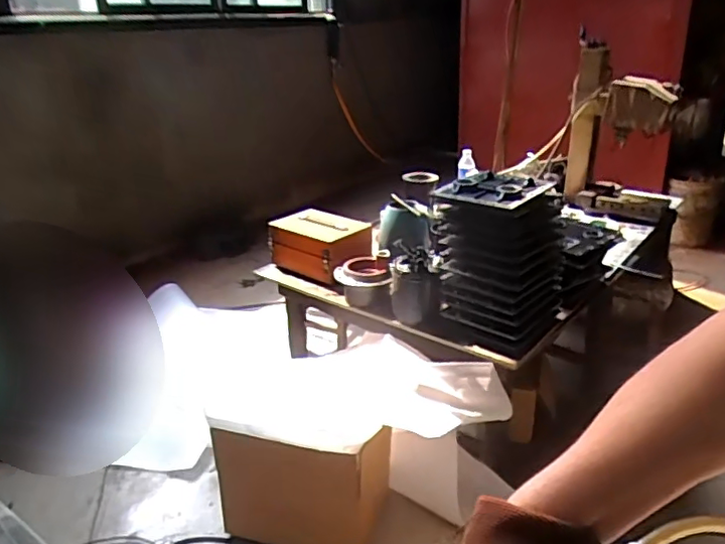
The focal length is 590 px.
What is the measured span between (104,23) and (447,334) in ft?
6.194

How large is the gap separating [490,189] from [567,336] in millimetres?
888

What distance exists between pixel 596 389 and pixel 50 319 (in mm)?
1960

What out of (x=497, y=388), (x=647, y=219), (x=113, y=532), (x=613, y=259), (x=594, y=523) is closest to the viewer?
(x=594, y=523)

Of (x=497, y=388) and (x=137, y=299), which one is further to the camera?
(x=137, y=299)

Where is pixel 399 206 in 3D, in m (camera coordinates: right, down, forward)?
(0.110, -0.197, 1.749)

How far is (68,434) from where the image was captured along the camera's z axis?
218.4cm

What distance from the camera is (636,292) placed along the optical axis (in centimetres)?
209.4

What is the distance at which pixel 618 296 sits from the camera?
209.4 cm

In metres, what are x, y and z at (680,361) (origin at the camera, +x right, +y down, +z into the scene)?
(0.188, 0.053, 0.347)

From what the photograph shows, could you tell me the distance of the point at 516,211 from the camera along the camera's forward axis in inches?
51.19

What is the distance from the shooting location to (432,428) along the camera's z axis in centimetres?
131.7

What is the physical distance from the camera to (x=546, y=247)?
4.629 ft

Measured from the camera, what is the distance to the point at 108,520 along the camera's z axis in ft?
5.200

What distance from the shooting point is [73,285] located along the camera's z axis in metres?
1.990

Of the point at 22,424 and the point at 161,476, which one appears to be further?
the point at 22,424

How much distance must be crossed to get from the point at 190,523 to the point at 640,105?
1.986 metres

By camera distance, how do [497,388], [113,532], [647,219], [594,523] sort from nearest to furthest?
[594,523], [497,388], [113,532], [647,219]

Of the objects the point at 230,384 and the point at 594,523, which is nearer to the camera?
the point at 594,523

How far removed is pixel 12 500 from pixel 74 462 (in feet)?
2.484

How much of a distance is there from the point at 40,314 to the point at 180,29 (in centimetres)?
136.6

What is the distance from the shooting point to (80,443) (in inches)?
87.11

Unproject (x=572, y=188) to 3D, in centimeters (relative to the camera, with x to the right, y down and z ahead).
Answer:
(93.1, -36.8, 259.9)
